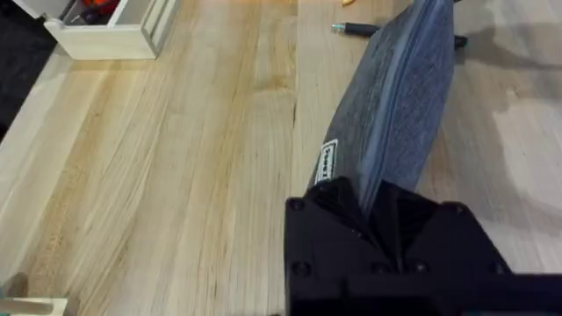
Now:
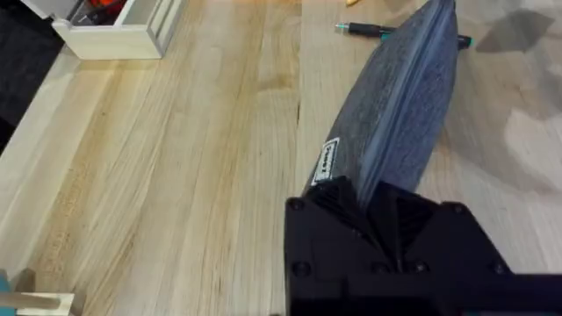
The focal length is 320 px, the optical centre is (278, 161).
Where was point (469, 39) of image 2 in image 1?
[465, 39]
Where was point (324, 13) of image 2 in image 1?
[320, 13]
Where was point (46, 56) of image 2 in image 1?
[40, 56]
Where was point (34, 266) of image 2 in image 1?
[27, 270]
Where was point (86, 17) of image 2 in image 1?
[79, 16]
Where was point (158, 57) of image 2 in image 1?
[153, 57]
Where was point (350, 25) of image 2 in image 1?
[347, 25]
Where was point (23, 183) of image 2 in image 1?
[15, 185]
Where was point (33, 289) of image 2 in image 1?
[26, 294]
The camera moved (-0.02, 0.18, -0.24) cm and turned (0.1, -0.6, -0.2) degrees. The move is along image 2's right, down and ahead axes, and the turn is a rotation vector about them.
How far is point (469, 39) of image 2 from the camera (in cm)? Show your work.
Same point in image 1: (465, 39)
Lens distortion: small
Corrected for the turn = (465, 39) rotated by (-0.1, 0.6, 0.2) degrees = (470, 40)
Parallax in x = 470 - 469 = 1 px, too small to triangulate
Depth ≈ 33.0 cm
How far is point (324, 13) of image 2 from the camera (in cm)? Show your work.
Same point in image 1: (320, 13)
Lens distortion: small
Corrected for the turn = (320, 13) rotated by (-0.1, 0.6, 0.2) degrees = (324, 14)
Parallax in y = 14 - 13 = 1 px, too small to triangulate
Depth ≈ 39.3 cm
